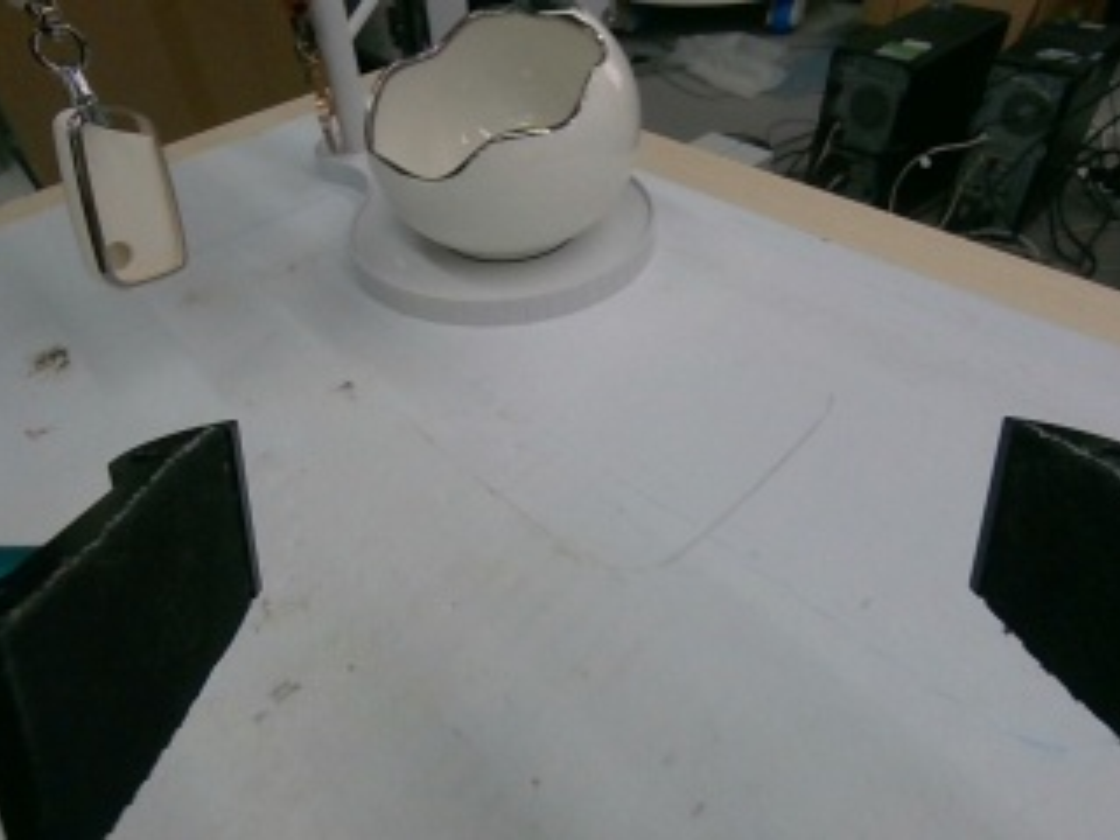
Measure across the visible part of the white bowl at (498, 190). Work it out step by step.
True size ≈ 13.4 cm
Opposite edges: (369, 134), (638, 134)
Apparent size = 638 - 369 = 269 px
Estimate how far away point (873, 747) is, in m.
0.212
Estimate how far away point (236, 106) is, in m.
1.846
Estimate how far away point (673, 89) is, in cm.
228.8
